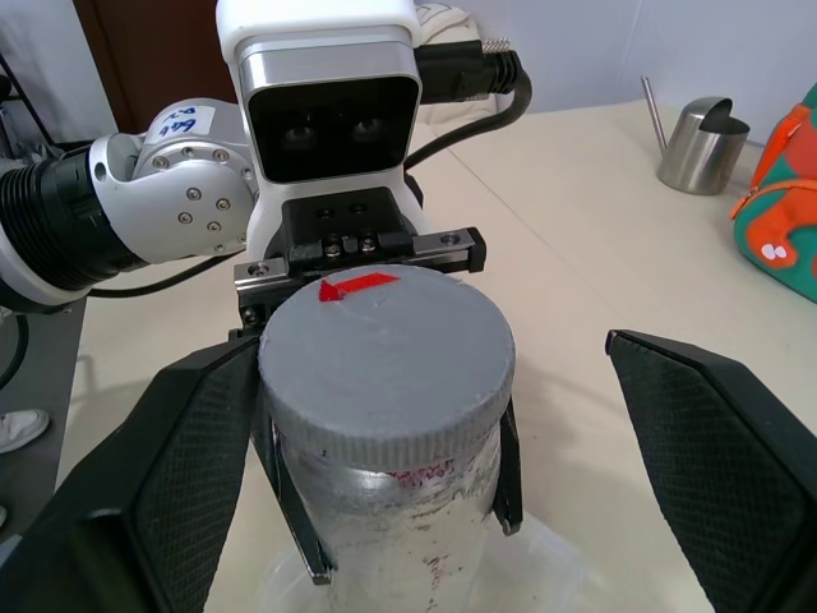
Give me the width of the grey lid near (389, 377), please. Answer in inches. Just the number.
1.8
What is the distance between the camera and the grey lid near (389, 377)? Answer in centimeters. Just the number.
9.1
